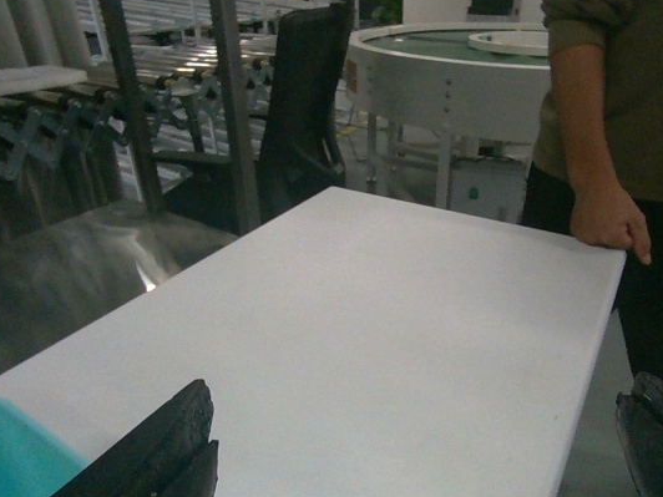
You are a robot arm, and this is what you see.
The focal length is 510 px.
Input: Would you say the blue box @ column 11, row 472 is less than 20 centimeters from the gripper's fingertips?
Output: no
